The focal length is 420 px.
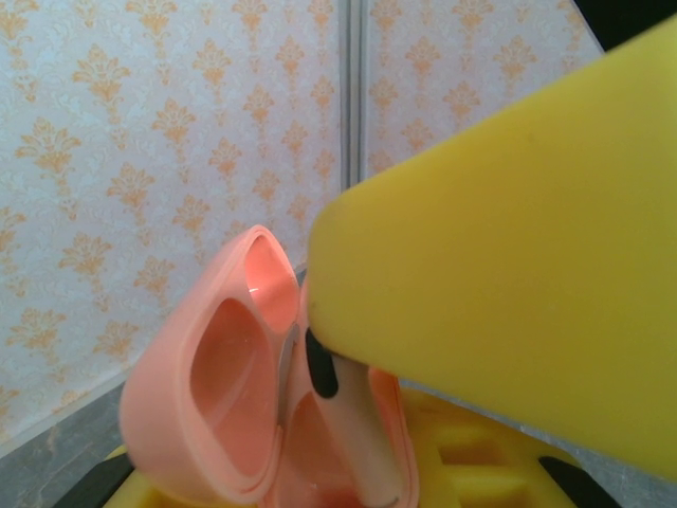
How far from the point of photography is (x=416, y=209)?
0.039 meters

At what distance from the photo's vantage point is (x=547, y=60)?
1.808 feet

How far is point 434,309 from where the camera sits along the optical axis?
1.46 inches

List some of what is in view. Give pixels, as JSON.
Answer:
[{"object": "pink case", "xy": [212, 392]}]

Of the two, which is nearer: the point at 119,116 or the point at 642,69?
the point at 642,69

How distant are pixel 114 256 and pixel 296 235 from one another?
1.082ft

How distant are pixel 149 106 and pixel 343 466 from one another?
521 millimetres

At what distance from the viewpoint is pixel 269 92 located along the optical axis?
2.028ft

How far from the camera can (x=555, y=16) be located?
1.729 ft

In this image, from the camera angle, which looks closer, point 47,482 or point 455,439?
point 455,439

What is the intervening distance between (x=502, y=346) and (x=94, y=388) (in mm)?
606

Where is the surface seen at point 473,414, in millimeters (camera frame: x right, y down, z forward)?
(24, 28, 72)

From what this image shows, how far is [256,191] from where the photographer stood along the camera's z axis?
656 mm

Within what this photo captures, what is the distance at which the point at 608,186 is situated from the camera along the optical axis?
3.0 centimetres

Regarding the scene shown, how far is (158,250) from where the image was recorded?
55.0 cm

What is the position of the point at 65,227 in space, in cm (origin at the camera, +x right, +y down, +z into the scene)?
(-29.4, -3.1, 45.2)

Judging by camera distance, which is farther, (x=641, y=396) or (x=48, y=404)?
(x=48, y=404)
